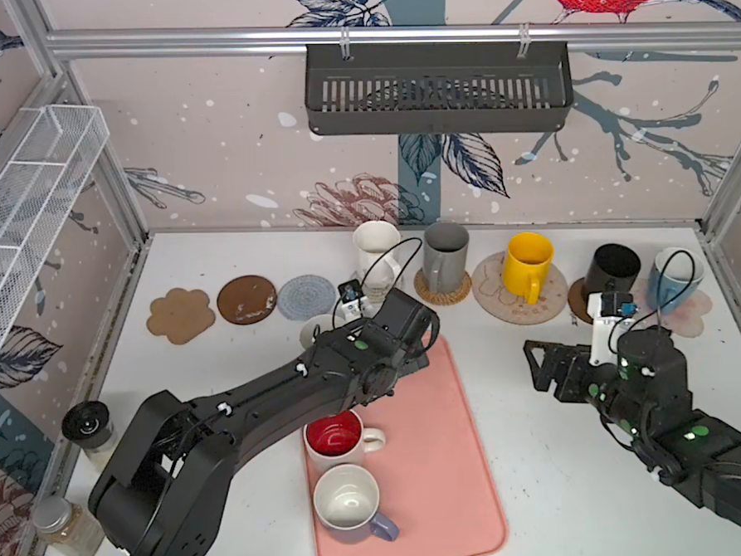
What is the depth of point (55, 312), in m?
1.00
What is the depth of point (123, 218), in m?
1.21
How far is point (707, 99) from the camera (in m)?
1.06
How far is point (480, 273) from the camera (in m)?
1.15
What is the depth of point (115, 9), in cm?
92.9
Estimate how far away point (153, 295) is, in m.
1.13
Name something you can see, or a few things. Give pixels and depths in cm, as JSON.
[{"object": "dark brown glossy coaster", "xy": [251, 299], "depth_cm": 111.2}, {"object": "yellow mug", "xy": [527, 266], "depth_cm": 105.8}, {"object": "grey mug", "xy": [446, 243], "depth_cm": 107.7}, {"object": "tan paw shaped coaster", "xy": [179, 314], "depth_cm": 110.3}, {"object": "black lid spice jar", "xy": [86, 423], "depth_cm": 83.7}, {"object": "black hanging wire basket", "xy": [384, 89], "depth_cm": 108.1}]
